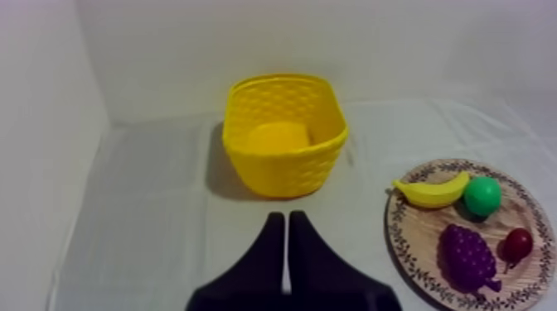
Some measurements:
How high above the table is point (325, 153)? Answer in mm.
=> Its height is 98 mm.
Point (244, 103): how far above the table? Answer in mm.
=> Its height is 69 mm.
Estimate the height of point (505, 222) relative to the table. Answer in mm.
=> Its height is 0 mm.
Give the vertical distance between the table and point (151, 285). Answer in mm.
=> Its height is 0 mm.
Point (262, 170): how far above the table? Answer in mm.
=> Its height is 78 mm.
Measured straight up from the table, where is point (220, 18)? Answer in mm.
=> It's 218 mm up.
